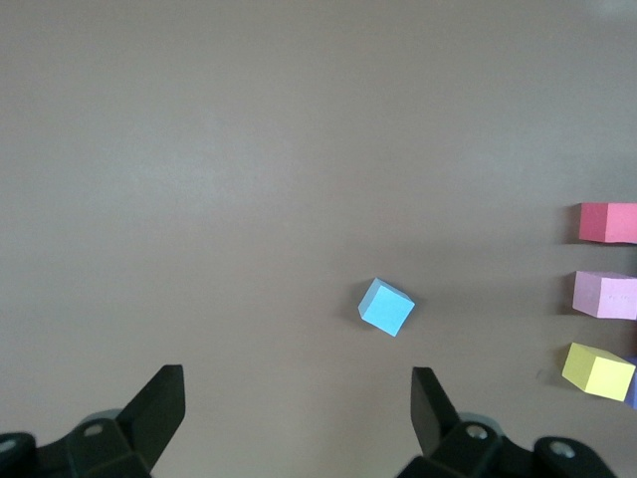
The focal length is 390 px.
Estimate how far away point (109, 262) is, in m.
0.644
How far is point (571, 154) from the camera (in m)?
0.617
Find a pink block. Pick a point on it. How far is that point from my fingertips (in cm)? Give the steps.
Where the fingertips would meet: at (297, 389), depth ≈ 16.4 cm
Pink block: at (607, 221), depth ≈ 56.3 cm
Ahead = object depth − fingertip depth = 56.3 − 16.4 = 39.9 cm
Right of the fingertips ≈ 43.2 cm
Down from the fingertips ≈ -9.4 cm
Straight-line distance = √(ahead² + right² + down²) = √(39.9² + 43.2² + (-9.4)²) = 59.6 cm
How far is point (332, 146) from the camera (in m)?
0.620
